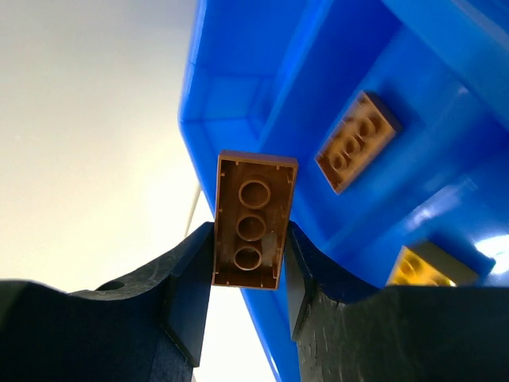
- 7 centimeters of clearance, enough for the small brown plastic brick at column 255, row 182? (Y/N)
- Y
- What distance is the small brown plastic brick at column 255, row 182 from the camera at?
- That's 0.129 meters.
